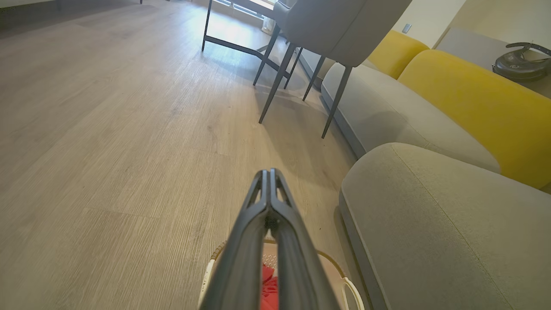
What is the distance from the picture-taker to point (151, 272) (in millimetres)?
457

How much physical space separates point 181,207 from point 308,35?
2.715ft

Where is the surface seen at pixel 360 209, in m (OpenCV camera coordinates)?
(0.257, 0.184, 0.620)

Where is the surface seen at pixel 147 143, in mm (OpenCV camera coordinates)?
(-456, -16, 751)

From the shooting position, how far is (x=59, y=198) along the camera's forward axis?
51.1cm

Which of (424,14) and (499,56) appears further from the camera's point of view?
(424,14)

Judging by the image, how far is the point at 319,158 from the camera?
1.044 metres

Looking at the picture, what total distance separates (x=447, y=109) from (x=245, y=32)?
2.268m

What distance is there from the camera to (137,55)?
4.064ft

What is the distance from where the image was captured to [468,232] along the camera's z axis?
0.394m

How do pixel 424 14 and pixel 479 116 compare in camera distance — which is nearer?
pixel 479 116

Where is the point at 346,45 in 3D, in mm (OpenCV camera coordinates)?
(319, -447, 918)

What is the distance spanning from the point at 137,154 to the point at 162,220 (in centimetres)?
27.1

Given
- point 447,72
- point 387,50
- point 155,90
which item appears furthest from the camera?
point 387,50

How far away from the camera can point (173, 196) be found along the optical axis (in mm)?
624

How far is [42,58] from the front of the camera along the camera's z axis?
3.003 feet

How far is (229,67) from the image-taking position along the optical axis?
1579mm

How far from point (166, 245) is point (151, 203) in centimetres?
13.5

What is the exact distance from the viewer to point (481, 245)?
374mm

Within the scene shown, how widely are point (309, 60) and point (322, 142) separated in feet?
3.904

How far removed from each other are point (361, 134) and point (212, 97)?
2.737 feet

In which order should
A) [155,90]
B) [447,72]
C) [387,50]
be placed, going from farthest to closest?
[387,50] → [447,72] → [155,90]

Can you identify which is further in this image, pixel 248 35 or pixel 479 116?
pixel 248 35
